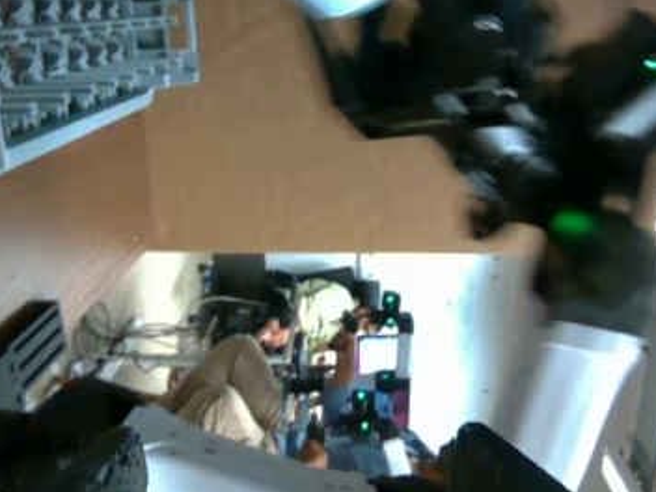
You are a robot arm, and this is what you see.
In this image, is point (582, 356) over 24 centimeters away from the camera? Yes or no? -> Yes.
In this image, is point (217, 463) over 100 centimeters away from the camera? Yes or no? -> No.
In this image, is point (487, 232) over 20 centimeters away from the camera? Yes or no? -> Yes.
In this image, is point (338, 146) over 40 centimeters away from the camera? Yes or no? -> Yes.
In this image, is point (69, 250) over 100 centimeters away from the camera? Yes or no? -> No.
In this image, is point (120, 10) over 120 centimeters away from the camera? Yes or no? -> No.
